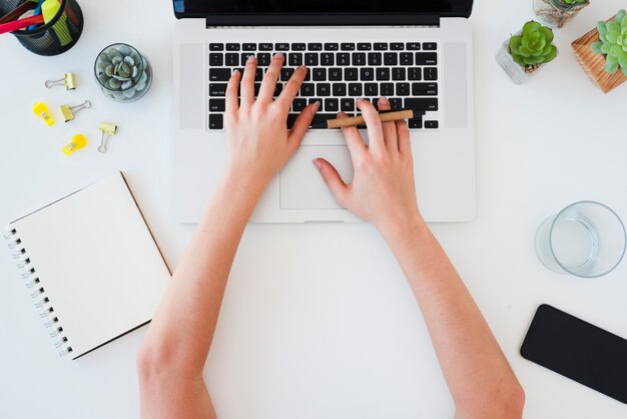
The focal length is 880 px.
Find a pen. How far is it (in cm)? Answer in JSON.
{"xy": [361, 118], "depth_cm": 102.8}
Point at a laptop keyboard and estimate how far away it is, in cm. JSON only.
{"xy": [337, 76], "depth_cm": 104.1}
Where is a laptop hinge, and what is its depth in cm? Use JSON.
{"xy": [323, 20], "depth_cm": 104.4}
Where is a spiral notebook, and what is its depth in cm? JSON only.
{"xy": [90, 265], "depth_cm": 103.0}
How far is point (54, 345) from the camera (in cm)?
103.3
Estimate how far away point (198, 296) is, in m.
0.980
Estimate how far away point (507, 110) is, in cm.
106.4
